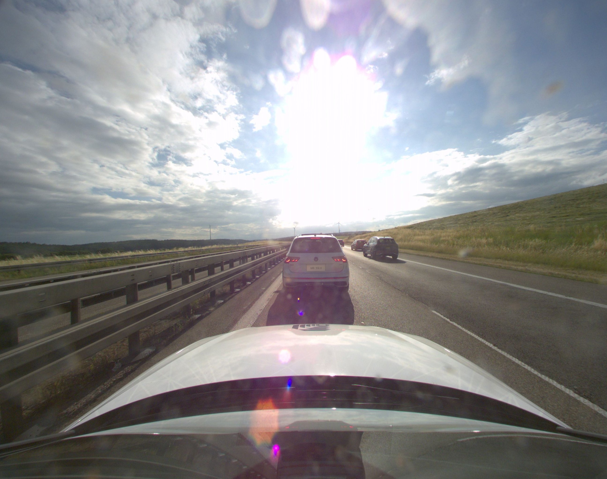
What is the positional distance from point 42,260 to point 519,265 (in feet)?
92.8

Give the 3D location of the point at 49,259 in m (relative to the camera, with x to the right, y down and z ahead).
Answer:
(-16.98, 1.42, 14.93)

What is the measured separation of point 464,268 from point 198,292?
38.7 feet

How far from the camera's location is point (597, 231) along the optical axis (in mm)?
17527

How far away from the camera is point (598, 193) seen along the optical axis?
42.8 metres

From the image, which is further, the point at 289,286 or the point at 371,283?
the point at 371,283

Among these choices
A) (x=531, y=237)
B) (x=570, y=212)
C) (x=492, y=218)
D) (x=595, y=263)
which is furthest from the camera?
(x=492, y=218)

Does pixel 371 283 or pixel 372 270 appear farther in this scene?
pixel 372 270

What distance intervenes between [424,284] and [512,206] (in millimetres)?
75953

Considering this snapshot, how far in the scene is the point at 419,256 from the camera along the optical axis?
18585mm

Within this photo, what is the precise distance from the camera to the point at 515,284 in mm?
7156

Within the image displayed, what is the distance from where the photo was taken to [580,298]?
218 inches

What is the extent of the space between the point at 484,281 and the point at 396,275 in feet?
9.33

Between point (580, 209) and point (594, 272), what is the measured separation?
35.9 meters

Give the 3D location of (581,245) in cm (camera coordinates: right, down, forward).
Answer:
(1994, 54, 1652)

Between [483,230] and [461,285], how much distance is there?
110 ft

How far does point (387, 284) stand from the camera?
7.33 m

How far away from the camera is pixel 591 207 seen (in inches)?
1235

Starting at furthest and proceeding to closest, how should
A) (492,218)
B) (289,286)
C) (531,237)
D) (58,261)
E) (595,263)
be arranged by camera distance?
(492,218), (531,237), (58,261), (595,263), (289,286)

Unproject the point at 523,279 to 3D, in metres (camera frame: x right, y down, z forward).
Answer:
(7.64, 1.46, 8.02)

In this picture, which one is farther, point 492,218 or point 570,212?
point 492,218

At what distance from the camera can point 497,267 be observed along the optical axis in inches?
448

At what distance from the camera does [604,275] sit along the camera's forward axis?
8914mm
